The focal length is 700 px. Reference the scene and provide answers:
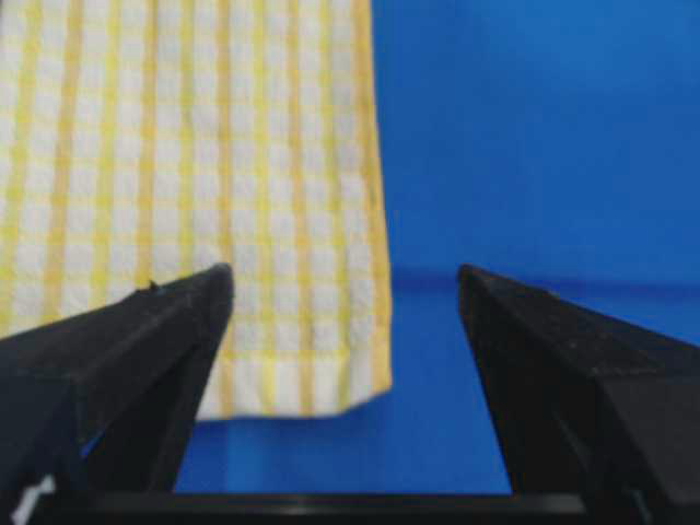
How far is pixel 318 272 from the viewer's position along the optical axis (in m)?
0.25

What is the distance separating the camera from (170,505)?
91 millimetres

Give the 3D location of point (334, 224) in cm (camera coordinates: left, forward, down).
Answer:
(0.1, 25.6, -1.2)

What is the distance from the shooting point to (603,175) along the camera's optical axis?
30.1 cm

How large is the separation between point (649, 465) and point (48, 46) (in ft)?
0.76

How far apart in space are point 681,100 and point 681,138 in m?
0.02

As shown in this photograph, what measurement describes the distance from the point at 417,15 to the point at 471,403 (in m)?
0.16

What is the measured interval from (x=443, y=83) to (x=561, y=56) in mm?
63

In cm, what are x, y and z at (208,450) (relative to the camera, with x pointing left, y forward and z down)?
(4.3, 23.0, 6.3)

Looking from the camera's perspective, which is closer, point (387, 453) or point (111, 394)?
point (111, 394)

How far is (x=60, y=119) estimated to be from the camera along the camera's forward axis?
0.790ft

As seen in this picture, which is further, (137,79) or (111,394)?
(137,79)

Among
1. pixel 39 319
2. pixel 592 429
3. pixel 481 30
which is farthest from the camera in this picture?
pixel 481 30

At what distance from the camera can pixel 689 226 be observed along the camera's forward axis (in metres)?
0.30

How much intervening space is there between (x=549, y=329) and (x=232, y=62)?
18.3cm

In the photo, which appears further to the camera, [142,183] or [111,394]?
[142,183]

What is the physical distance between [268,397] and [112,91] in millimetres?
122

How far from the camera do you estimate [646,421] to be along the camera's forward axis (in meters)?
0.09

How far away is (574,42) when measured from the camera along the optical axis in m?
0.32

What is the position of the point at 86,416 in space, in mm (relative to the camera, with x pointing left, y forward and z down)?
(34, 94, 21)

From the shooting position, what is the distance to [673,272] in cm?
29.6

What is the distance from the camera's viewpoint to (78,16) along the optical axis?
0.25 m

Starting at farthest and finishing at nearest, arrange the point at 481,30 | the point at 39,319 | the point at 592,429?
the point at 481,30, the point at 39,319, the point at 592,429
